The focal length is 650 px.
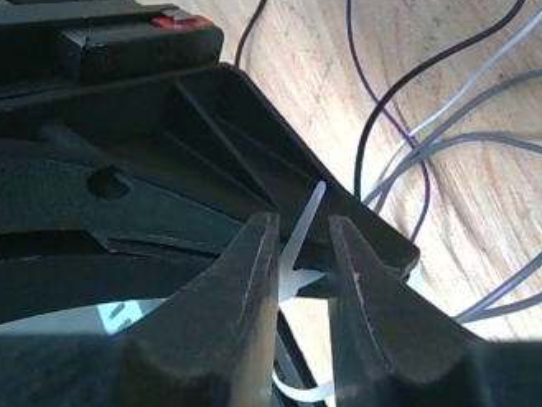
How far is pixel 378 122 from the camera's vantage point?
0.28m

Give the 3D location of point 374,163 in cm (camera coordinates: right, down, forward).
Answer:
(4.7, -1.8, 28.7)

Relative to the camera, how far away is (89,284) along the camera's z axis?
162 mm

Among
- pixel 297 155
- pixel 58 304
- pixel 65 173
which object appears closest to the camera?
pixel 65 173

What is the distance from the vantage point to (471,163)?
0.26 metres

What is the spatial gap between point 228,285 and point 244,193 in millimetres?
70

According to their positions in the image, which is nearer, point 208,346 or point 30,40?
point 208,346

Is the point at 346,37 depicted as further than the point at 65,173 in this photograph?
Yes

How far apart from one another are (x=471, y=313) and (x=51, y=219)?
17.4 centimetres

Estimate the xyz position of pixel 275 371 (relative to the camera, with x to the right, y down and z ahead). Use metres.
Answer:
(0.003, 0.083, 0.331)

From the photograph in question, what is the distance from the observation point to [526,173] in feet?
0.79

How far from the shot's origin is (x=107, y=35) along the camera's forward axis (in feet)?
0.54

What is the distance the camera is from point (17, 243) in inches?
5.98

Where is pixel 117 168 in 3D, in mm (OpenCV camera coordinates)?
(-34, -8, 147)

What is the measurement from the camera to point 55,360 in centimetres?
3.7

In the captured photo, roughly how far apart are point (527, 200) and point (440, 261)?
4.5 centimetres

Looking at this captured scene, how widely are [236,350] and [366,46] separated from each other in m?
0.23

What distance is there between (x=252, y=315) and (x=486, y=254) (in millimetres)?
183

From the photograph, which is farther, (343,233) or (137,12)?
(137,12)

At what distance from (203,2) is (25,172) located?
248 mm

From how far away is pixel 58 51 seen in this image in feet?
0.53

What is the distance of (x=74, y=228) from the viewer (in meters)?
0.15

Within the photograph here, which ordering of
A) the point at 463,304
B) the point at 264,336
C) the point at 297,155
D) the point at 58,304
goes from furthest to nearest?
the point at 463,304 > the point at 297,155 > the point at 58,304 > the point at 264,336
